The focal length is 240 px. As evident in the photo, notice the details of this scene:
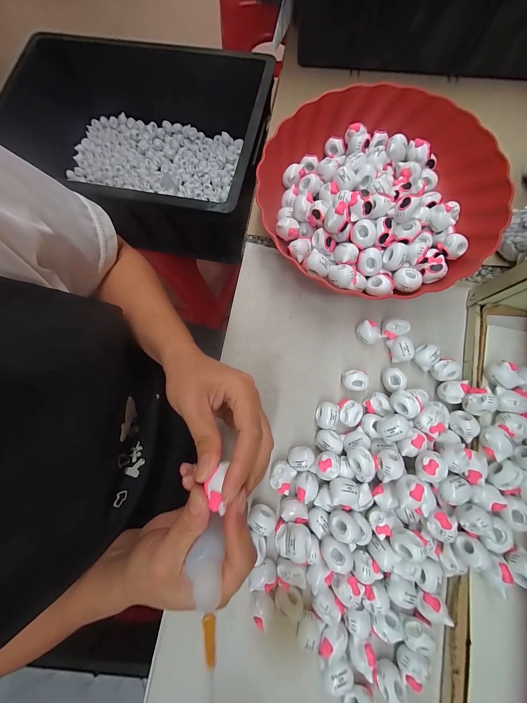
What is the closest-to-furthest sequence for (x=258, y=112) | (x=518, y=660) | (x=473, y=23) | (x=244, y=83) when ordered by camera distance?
(x=518, y=660) < (x=473, y=23) < (x=258, y=112) < (x=244, y=83)

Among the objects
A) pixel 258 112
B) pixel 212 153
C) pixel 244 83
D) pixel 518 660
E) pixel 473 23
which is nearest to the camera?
pixel 518 660

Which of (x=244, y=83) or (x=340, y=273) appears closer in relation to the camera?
(x=340, y=273)

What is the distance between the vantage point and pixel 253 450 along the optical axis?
5.67 inches

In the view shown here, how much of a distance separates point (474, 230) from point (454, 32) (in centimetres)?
24.3

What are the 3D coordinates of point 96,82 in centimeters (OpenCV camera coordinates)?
(-38.8, -62.7, 55.5)

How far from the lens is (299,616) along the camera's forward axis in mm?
200

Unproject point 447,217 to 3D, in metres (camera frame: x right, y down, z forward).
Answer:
(0.185, -0.134, 0.239)

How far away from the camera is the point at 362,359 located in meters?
0.259

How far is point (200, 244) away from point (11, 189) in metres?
0.383

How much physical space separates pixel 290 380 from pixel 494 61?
1.550 feet

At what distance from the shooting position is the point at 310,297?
0.888 ft

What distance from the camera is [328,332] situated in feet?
0.875

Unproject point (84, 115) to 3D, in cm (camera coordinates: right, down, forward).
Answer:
(-45.5, -59.9, 60.6)

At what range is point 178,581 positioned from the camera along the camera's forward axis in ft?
0.491

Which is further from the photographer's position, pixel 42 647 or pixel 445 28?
pixel 445 28

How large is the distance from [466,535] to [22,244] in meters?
0.387

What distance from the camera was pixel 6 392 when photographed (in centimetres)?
15.5

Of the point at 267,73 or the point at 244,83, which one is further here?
the point at 244,83

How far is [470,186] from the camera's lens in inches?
10.48

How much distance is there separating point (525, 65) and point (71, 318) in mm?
590

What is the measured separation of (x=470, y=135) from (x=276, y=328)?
295 mm

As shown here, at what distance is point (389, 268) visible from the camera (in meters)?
0.242
